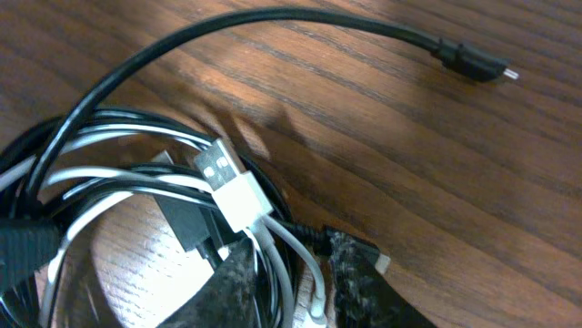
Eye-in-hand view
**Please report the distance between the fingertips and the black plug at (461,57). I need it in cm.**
9.9 centimeters.

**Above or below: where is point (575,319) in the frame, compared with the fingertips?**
Below.

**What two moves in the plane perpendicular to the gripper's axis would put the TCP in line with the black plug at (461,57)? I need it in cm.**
6.4 centimeters to the right, 6.1 centimeters up.

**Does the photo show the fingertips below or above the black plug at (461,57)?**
Below.

